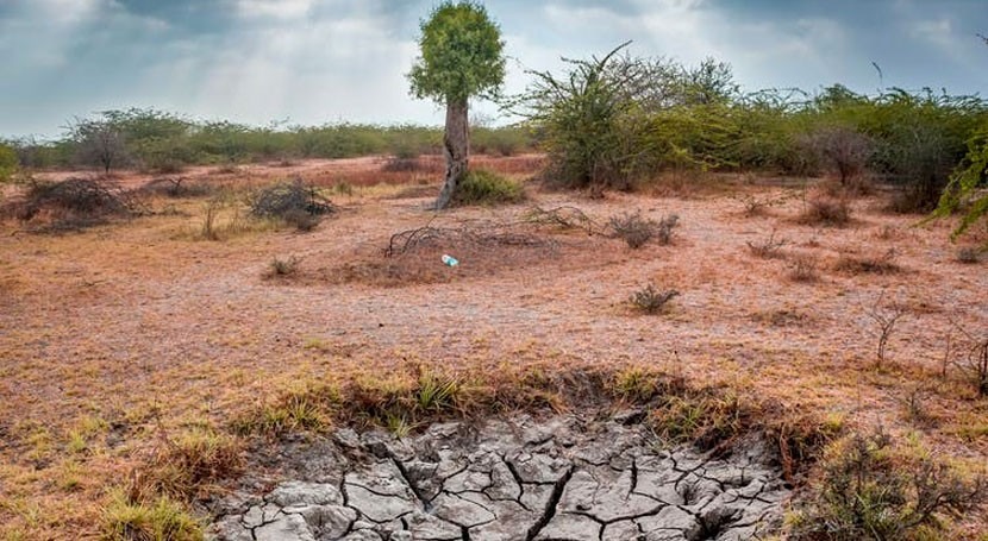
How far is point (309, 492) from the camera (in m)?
3.475
